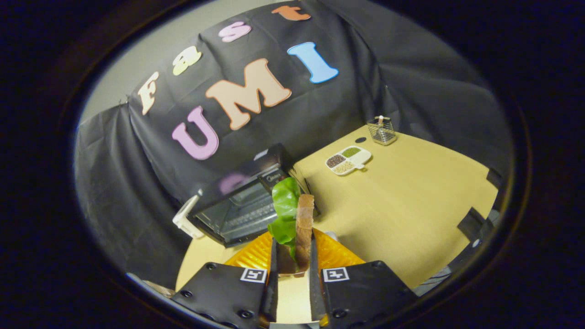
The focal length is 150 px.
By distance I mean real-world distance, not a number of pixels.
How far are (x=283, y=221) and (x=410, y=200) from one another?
31.4cm

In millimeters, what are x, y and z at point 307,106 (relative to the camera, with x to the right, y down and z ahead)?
(54, -361, 669)

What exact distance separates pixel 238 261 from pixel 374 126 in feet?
1.879

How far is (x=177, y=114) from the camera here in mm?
606

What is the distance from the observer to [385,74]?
535 millimetres

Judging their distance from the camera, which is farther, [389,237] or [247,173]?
[247,173]

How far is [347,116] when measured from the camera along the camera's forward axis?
0.702 metres

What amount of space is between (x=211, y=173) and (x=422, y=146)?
104.6 cm

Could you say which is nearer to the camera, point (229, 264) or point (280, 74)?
point (229, 264)

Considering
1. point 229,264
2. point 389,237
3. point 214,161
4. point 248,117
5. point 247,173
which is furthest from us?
point 214,161

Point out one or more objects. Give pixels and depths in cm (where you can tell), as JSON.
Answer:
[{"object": "black toaster oven", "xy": [242, 201], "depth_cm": 55.8}, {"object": "orange plate", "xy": [336, 256], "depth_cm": 8.5}, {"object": "small wire basket", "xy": [382, 130]}, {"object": "food", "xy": [299, 224], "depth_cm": 11.3}, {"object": "wooden table", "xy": [411, 205], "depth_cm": 25.4}, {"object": "white divided dish", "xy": [348, 160], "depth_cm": 52.7}]

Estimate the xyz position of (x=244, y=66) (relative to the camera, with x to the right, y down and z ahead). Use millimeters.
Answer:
(-260, -597, 534)

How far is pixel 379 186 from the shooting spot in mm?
360

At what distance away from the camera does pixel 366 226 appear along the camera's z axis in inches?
11.00

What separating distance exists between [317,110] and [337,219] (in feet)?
1.921

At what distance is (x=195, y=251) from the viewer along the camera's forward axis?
455 mm

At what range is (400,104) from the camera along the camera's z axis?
24.77 inches

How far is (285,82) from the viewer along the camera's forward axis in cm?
60.7
